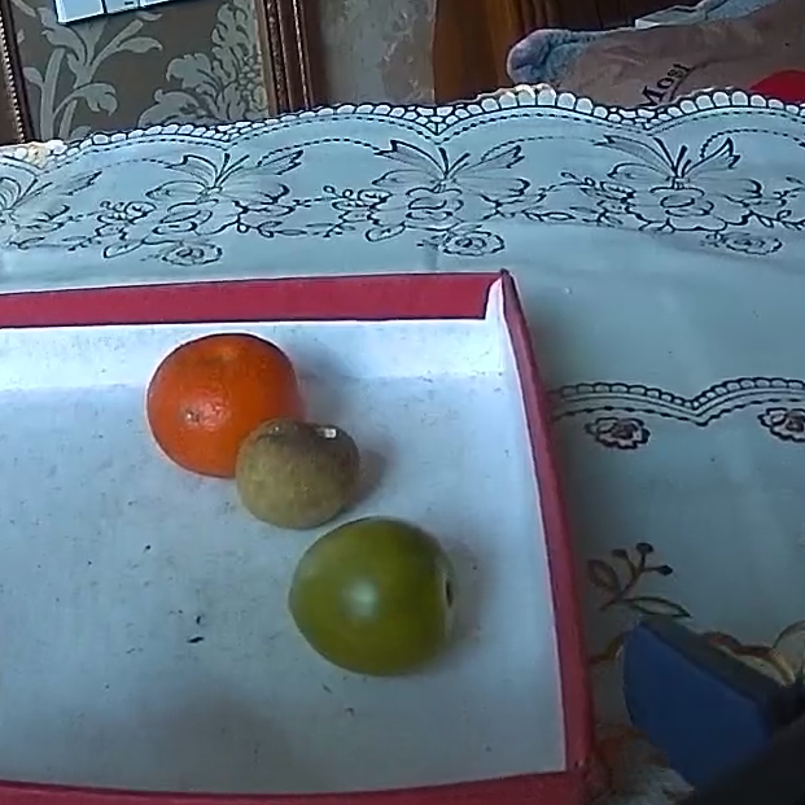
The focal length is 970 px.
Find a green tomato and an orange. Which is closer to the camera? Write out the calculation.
Green tomato: at (368, 599), depth ≈ 18.9 cm
Orange: at (217, 389), depth ≈ 25.7 cm
Depths: 18.9 < 25.7
Answer: green tomato
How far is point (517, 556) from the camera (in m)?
0.23
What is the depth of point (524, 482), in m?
0.25
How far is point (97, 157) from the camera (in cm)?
57.8
